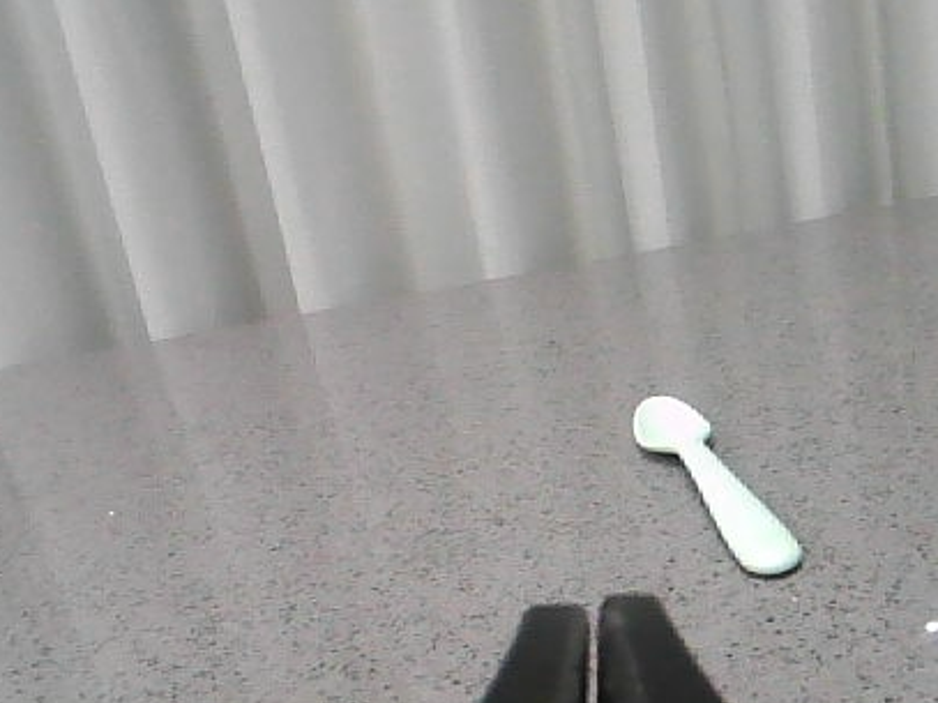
Q1. Is the spoon beyond where the jaws end up after a 20 centimeters advance along their pointing direction? Format: JSON
A1. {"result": true}

Q2. Is the spoon to the gripper's left or to its right? Format: JSON
A2. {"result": "right"}

